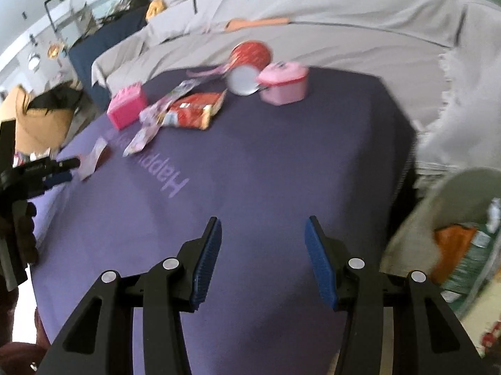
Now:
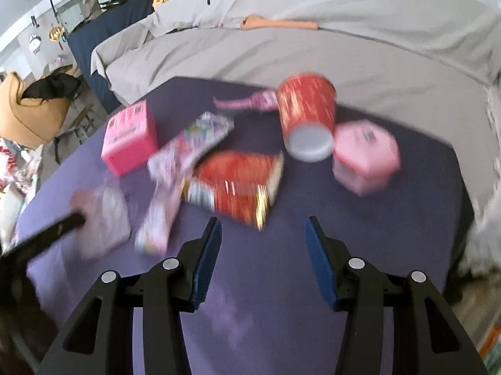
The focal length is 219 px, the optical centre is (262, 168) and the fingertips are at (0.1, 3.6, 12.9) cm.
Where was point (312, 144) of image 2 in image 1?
[246, 81]
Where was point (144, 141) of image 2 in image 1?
[137, 100]
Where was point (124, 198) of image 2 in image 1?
[120, 139]
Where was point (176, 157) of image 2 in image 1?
[158, 106]
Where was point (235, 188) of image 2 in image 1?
[191, 108]
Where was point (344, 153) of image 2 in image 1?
[263, 77]
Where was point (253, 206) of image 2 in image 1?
[200, 116]
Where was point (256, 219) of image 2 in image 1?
[201, 123]
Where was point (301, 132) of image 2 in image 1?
[237, 74]
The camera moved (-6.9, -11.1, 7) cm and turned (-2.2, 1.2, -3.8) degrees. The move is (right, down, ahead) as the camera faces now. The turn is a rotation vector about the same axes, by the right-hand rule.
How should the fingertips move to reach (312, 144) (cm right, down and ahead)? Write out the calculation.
Same point in image 1: (246, 81)
Lens distortion: too large to triangulate
Depth by eye ≈ 21.3 cm
Right of the camera = (x - centre x) × depth / focal length = (312 - 262) × 21.3 / 219 = 4.9 cm
Down from the camera = (y - centre y) × depth / focal length = (144 - 168) × 21.3 / 219 = -2.3 cm
Offset = (right, down, depth) - fingertips = (4.9, -2.3, 21.3) - (0.1, 3.6, 12.9) = (4.8, -5.9, 8.4) cm
Between the fingers? no
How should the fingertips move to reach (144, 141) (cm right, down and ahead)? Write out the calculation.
Same point in image 1: (137, 100)
Lens distortion: too large to triangulate
Depth by eye ≈ 24.2 cm
Right of the camera ≈ -14.8 cm
Down from the camera ≈ -3.4 cm
Offset = (right, down, depth) - fingertips = (-14.8, -3.4, 24.2) - (0.1, 3.6, 12.9) = (-14.9, -7.0, 11.3) cm
Between the fingers? no
